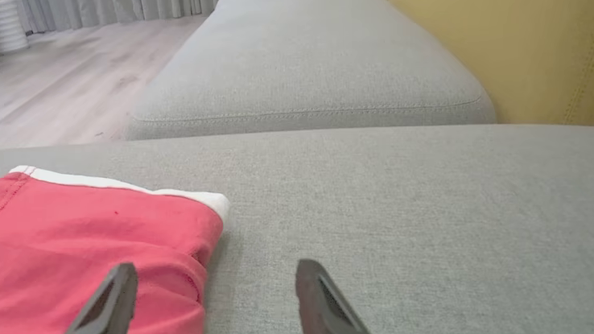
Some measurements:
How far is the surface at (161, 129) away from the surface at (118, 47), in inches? 96.5
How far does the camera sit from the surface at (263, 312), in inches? 8.0
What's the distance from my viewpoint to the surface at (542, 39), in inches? 23.8
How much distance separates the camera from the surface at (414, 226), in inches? 10.8
